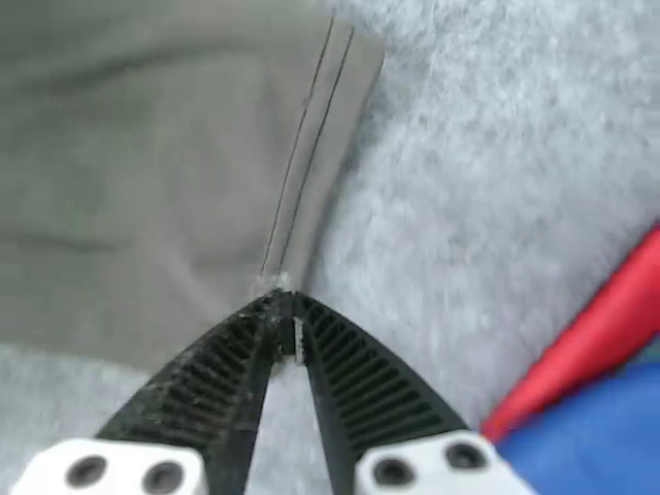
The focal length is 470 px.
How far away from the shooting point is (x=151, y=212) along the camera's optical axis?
18.8 centimetres

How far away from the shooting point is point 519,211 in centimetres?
19.0

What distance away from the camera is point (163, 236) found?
0.192 metres

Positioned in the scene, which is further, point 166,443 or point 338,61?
point 338,61

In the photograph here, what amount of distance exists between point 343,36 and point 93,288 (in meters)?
0.144

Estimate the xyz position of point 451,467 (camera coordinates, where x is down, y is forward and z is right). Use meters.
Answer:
(0.036, 0.075, 0.020)

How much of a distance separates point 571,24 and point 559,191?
0.200ft

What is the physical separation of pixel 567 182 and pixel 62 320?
219 millimetres

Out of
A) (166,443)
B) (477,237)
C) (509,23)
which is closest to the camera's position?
(166,443)

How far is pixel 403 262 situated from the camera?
19.7cm

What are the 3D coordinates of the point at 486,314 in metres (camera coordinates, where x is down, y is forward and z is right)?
(0.032, 0.206, 0.071)

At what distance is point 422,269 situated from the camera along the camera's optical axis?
0.198m

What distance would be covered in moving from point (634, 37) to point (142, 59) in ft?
0.582

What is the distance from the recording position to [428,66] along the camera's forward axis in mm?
170

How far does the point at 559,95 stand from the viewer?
0.573ft

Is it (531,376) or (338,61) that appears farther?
(531,376)

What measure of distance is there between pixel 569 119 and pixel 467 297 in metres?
0.081

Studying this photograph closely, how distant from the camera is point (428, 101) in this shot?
0.175 meters

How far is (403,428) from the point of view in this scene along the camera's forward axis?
0.086 metres

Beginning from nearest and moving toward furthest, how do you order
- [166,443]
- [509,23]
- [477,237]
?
[166,443] < [509,23] < [477,237]

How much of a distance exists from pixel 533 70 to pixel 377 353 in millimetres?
127

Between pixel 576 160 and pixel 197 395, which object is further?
pixel 576 160

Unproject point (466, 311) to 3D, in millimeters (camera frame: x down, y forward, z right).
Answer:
(31, 205, 62)
